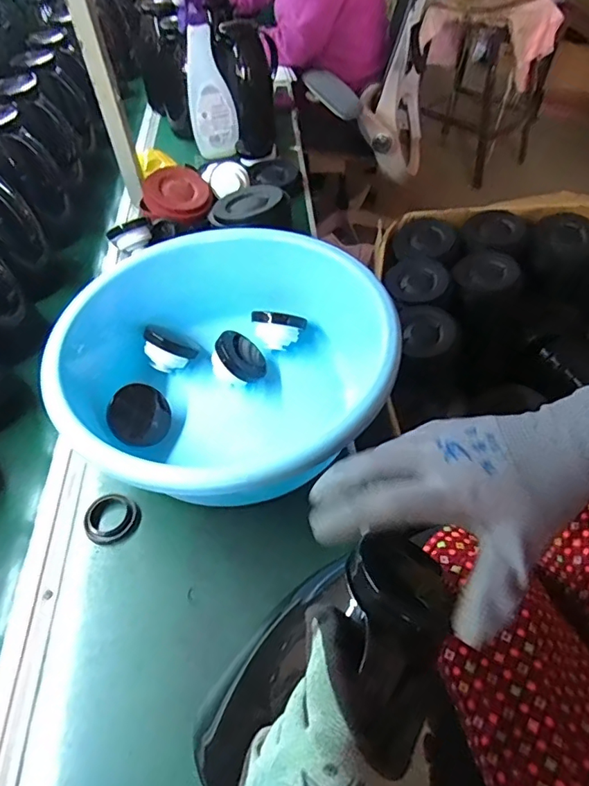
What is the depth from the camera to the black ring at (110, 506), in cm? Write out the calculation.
Edge pixels: (83, 519), (141, 519)
Actual size across the line of sight ≈ 6.4 cm
Size in the image = 141 − 83 = 58 px
Focal length ≈ 510 px
Depth = focal length × actual size ÷ size in the image = 510 × 6.4 ÷ 58 = 56.3 cm
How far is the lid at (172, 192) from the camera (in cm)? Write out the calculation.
Edge pixels: (141, 195), (213, 195)
Actual size across the line of sight ≈ 12.8 cm
Size in the image = 213 − 141 = 72 px
Depth = focal length × actual size ÷ size in the image = 510 × 12.8 ÷ 72 = 90.7 cm
